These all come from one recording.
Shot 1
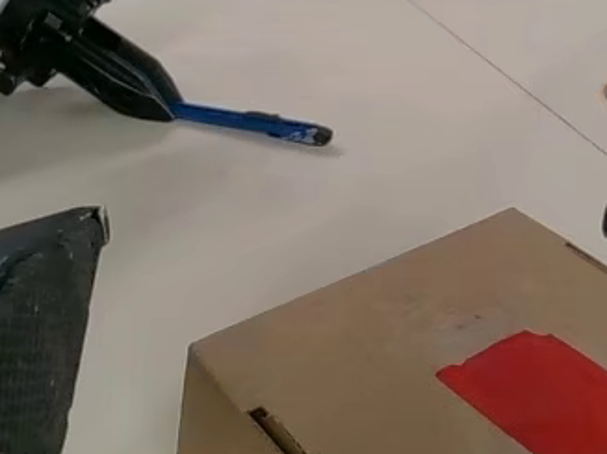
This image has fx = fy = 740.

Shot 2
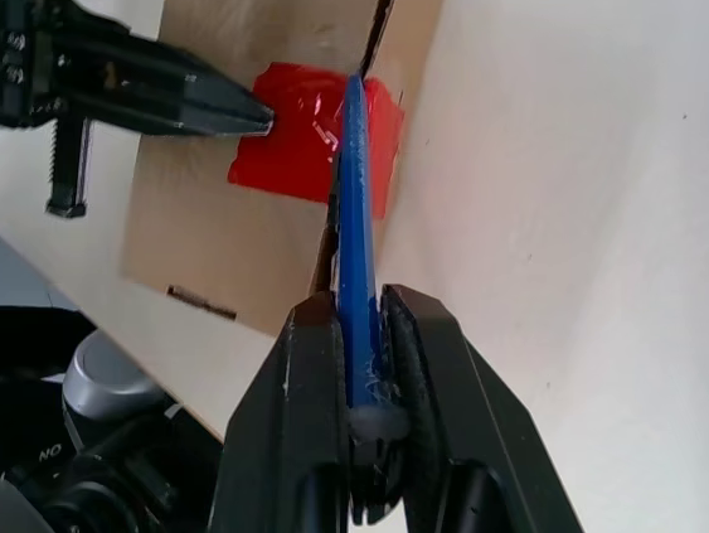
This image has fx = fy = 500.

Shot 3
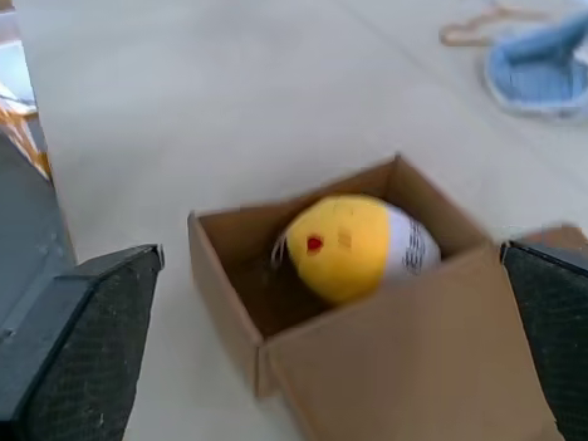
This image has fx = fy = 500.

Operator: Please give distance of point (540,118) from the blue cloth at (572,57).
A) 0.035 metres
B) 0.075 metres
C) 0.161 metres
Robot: B
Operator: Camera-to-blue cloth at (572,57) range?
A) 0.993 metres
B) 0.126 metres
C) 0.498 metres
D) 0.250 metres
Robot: C
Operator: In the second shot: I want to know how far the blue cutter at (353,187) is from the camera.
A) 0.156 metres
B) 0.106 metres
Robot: B
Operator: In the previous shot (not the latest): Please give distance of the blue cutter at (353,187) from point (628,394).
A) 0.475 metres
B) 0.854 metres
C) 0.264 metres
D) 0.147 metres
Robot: D
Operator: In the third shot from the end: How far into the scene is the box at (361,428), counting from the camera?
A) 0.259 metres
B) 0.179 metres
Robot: B
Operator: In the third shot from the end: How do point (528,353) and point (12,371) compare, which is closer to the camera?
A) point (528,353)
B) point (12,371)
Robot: B
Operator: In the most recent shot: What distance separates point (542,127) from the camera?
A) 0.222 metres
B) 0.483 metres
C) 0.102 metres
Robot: B
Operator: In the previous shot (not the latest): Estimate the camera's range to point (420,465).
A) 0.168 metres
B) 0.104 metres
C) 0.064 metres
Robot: C
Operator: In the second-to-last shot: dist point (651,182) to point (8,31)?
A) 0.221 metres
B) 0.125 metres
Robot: A
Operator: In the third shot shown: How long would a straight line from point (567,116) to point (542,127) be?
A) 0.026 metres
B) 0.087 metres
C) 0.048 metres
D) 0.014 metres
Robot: A
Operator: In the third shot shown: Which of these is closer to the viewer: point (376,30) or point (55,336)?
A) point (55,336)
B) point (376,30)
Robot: A
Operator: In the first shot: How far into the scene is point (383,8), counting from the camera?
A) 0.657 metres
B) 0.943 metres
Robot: A
